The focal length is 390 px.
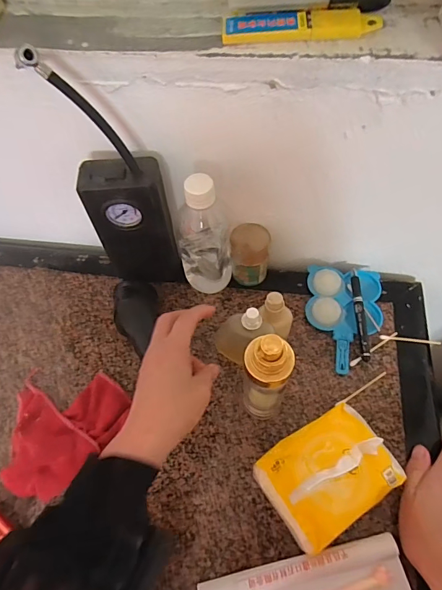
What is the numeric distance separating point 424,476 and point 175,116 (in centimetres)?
43.1

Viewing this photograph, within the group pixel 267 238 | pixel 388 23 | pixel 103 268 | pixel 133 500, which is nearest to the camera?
pixel 133 500

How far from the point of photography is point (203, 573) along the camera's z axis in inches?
14.68

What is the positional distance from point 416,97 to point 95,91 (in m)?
0.288

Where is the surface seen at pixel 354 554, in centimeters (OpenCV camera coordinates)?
(12.4, 24.1, 36.0)

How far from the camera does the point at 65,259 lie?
1.840 ft

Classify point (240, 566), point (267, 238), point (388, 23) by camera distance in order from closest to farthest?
point (388, 23) < point (240, 566) < point (267, 238)

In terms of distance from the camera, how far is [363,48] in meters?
0.313

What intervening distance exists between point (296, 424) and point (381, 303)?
0.193 m

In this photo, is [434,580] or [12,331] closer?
[434,580]

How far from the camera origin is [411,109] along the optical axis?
34.1cm

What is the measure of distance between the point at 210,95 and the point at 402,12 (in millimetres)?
173

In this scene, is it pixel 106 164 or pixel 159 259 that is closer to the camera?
pixel 106 164

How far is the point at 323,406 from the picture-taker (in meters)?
0.445

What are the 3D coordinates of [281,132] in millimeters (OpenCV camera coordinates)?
(60, -160, 385)

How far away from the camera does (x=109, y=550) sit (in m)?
0.263

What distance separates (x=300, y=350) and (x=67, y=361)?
0.951ft

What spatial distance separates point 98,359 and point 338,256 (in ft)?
1.135

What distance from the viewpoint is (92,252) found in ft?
1.861

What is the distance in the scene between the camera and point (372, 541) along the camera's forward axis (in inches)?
14.30

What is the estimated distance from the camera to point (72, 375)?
18.78 inches

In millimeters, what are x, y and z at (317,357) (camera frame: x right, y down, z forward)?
(118, 77, 474)
